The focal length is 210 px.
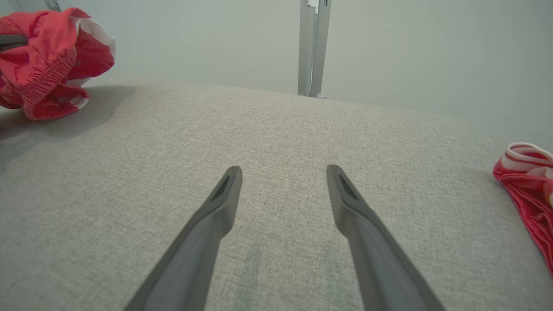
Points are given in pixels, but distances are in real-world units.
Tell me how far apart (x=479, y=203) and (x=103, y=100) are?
48.2cm

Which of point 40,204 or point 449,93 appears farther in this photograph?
point 449,93

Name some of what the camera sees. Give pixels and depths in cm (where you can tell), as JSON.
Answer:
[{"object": "garment", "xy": [47, 39]}, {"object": "metal post", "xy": [311, 47], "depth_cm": 53.8}]

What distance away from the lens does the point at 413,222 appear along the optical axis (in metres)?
0.150

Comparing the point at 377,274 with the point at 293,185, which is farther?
the point at 293,185

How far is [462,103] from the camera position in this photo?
19.62 inches

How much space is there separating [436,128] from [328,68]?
14.94 inches

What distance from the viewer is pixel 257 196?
173 millimetres

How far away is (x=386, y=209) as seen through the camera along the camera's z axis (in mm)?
159

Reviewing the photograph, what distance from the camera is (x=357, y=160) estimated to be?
0.664ft

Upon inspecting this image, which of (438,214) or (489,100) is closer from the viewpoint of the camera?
(438,214)

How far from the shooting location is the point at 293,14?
49.7 centimetres

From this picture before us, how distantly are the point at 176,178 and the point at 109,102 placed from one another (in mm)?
235

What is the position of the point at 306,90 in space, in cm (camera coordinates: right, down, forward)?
(9.1, -18.8, 61.9)

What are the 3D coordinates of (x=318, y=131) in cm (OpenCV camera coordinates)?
(4.9, -2.6, 24.1)

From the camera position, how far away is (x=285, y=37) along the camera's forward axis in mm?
537

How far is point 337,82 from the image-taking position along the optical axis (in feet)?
1.921

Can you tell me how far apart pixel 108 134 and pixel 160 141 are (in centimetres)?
7.4
